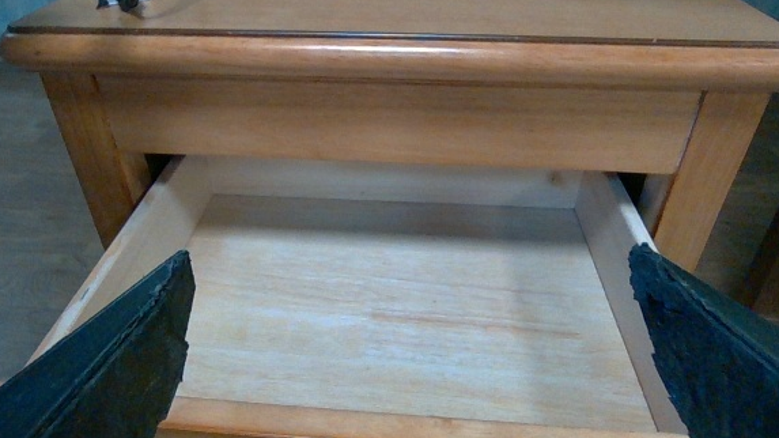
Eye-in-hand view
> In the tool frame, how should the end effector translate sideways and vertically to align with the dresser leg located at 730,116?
Move 216 millimeters right and 79 millimeters down.
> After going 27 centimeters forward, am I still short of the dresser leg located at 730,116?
Nope
